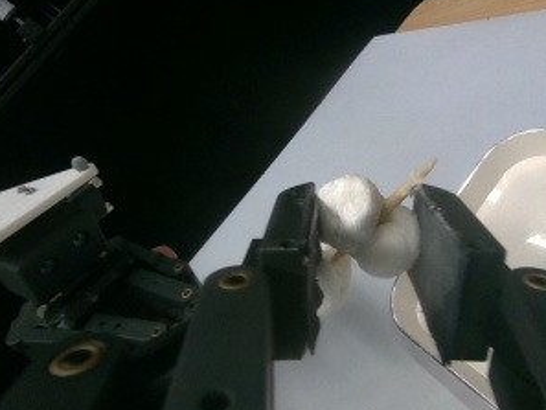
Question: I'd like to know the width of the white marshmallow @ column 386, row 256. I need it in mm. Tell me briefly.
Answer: About 11 millimetres, judging by the image.

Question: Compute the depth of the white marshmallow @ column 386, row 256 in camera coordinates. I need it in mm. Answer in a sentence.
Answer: It's 97 millimetres away.

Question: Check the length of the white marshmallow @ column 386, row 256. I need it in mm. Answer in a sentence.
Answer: My estimate is 19 millimetres.

